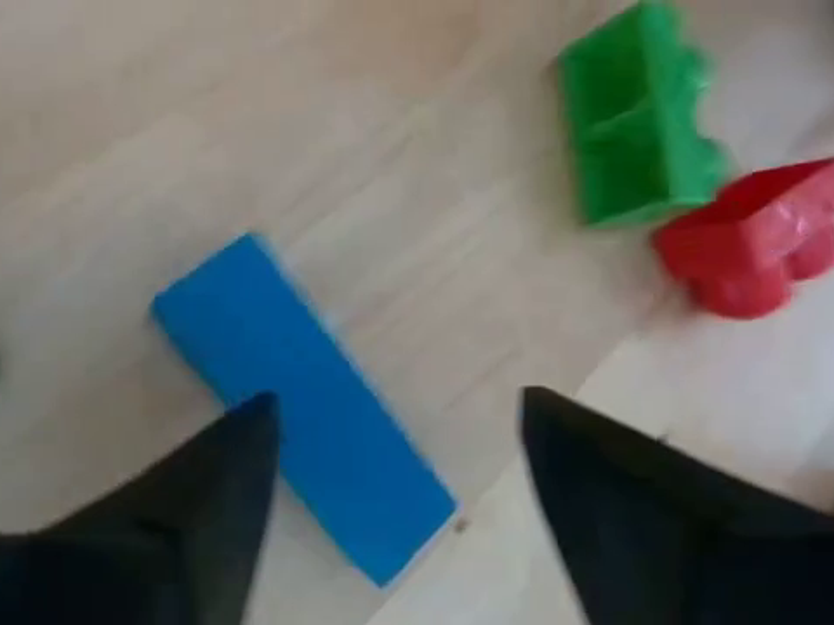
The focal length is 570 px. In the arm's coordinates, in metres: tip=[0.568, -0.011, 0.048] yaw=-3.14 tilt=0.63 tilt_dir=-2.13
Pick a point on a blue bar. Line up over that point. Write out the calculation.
Blue bar: pixel (301, 405)
Spot straight below the gripper: (344, 410)
Gap right in the picture ≈ -0.010 m
Gap up in the picture ≈ 0.001 m
Picture right, in the arm's axes = (cos(yaw), sin(yaw)) = (cos(-3.14), sin(-3.14)) = (-1.000, -0.002)
Picture up, in the arm's axes = (-sin(yaw), cos(yaw)) = (0.002, -1.000)
Move = gap right × picture right + gap up × picture up = -0.010 × (-1.000, -0.002) + 0.001 × (0.002, -1.000) = (0.010, -0.001) m
Target = tip + move = (0.568, -0.011) + (0.010, -0.001) = (0.578, -0.012) m
Distance to move = √(0.010² + (-0.001)²) = 0.010 m
Already lined up (within 0.02 m)? 0.010 < 0.02, so yes
